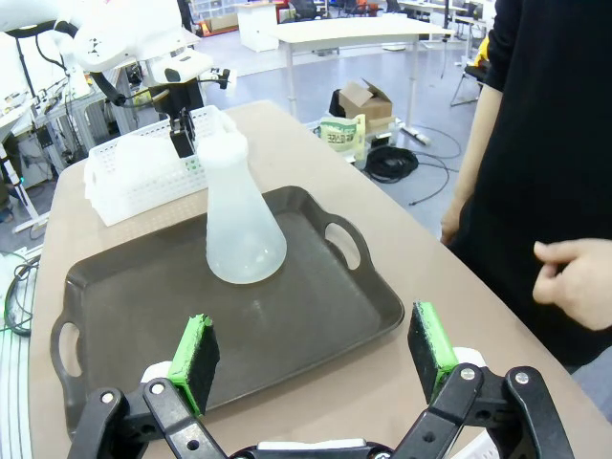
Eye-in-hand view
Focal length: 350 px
Please report the distance between the lens and the dark brown tray @ (296,330).
(a) 597 mm
(b) 375 mm
(c) 952 mm
(b)

Please report the distance between the lens and pixel (220,193).
(a) 356 mm
(b) 673 mm
(a)

Please report the distance between the lens and pixel (509,267).
(a) 830 mm
(b) 413 mm
(c) 206 mm
(b)

Please report the distance between the lens and pixel (515,163).
(a) 366 mm
(b) 762 mm
(a)

Please report the distance between the lens and pixel (470,109).
(a) 525 mm
(b) 1647 mm
(c) 930 mm
(d) 2917 mm
(d)

Please report the distance between the lens and pixel (103,30).
(a) 370 mm
(b) 175 mm
(a)

Compared with pixel (378,358), is pixel (328,14) closer to the camera?
(a) No
(b) Yes
(a)

Please estimate how far pixel (470,109) lies from the dark brown tray @ (296,330).
(a) 3275 mm
(b) 6950 mm
(a)

